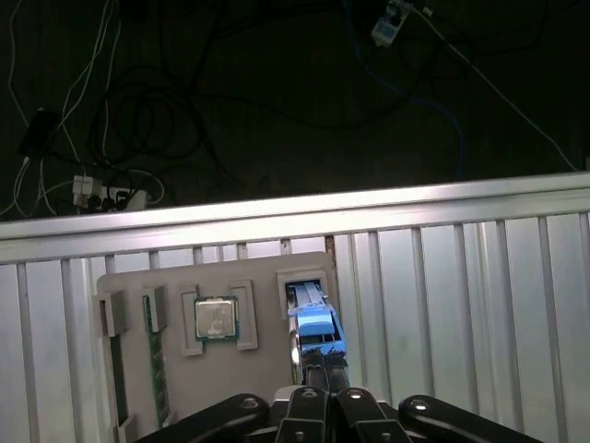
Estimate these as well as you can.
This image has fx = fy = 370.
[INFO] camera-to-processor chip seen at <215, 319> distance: 12 inches
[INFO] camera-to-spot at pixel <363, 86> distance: 45 inches
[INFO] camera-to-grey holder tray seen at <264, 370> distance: 12 inches
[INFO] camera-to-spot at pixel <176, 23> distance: 45 inches
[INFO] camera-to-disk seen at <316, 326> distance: 7 inches
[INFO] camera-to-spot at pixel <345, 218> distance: 13 inches
